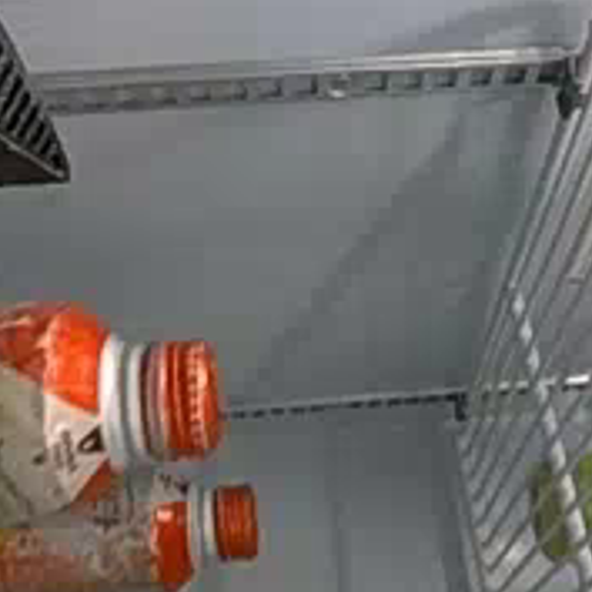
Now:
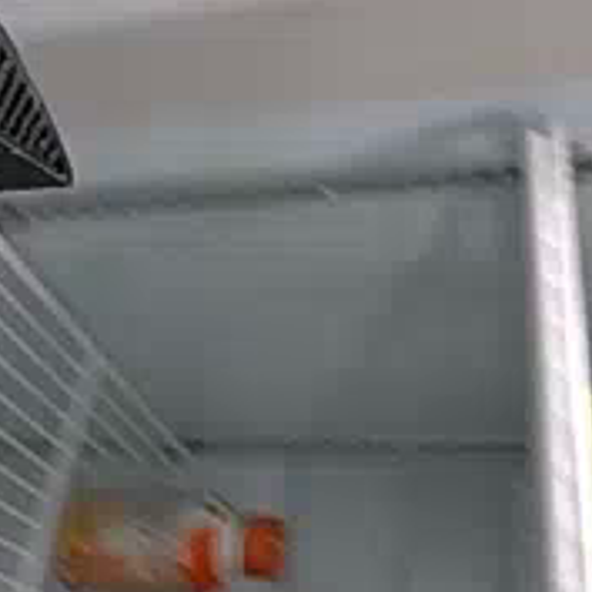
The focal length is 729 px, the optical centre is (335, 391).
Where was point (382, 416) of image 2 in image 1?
[318, 373]
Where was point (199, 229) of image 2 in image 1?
[159, 138]
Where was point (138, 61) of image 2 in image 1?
out of view
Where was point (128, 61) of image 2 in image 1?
out of view
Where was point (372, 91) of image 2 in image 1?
out of view
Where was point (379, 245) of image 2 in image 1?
[371, 163]
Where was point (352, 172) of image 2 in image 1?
[367, 66]
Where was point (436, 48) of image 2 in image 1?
out of view
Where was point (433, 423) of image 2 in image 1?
[369, 377]
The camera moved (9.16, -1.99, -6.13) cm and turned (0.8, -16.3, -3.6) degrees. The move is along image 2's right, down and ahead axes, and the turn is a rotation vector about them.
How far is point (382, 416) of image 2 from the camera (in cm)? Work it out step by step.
Match in image 1: (318, 373)
Lens distortion: small
Corrected for the turn = (318, 373) rotated by (-0.8, 16.3, 3.6) degrees = (531, 388)
Shift in x = 531 − 382 = 149 px
Pixels from centre = 531 − 335 = 196 px
Depth = (focal length × move right − pixels from centre × move ahead) / shift = (729 × 9.16 − 196 × (-6.13)) / 149 = (6677.64 − (-1201.48)) / 149 = 7879.12 / 149 = 52.9 cm
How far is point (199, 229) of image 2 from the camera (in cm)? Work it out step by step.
Match in image 1: (159, 138)
Lens distortion: small
Corrected for the turn = (159, 138) rotated by (-0.8, 16.3, 3.6) degrees = (385, 151)
Shift in x = 385 − 199 = 186 px
Pixels from centre = 385 − 335 = 50 px
Depth = (focal length × move right − pixels from centre × move ahead) / shift = (729 × 9.16 − 50 × (-6.13)) / 186 = (6677.64 − (-306.5)) / 186 = 6984.14 / 186 = 37.5 cm
